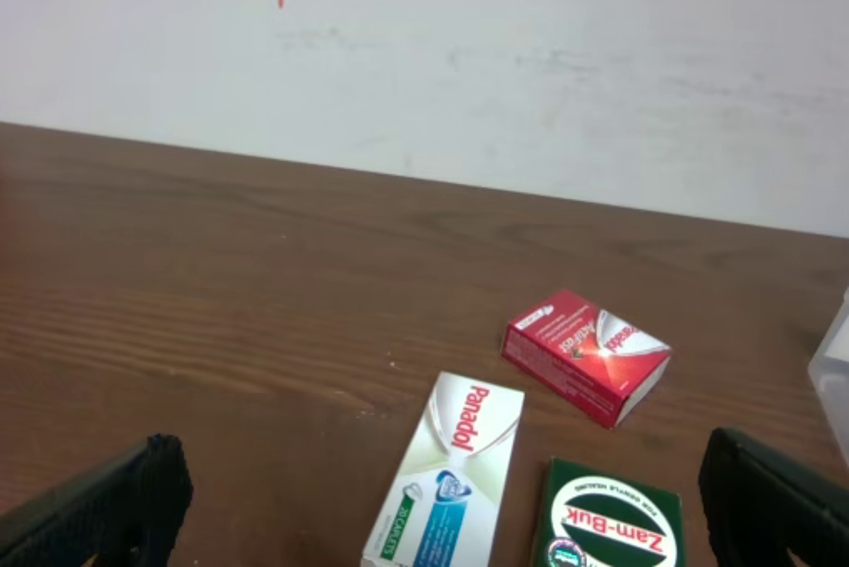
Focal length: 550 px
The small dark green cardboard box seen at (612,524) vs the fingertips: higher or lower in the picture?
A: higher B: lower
B: lower
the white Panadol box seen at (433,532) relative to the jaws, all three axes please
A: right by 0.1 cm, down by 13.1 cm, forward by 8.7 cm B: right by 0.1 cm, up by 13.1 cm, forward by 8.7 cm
A: right by 0.1 cm, down by 13.1 cm, forward by 8.7 cm
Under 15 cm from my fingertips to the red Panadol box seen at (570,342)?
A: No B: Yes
A: No
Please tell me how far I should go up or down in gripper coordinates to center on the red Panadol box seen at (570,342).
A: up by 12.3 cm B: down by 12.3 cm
B: down by 12.3 cm
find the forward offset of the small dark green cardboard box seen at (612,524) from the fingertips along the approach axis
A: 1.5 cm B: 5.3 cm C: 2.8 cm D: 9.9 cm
D: 9.9 cm
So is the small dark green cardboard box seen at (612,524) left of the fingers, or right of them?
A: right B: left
A: right
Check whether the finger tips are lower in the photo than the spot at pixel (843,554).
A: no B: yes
A: no
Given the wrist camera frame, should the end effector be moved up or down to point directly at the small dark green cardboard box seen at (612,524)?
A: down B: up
A: down
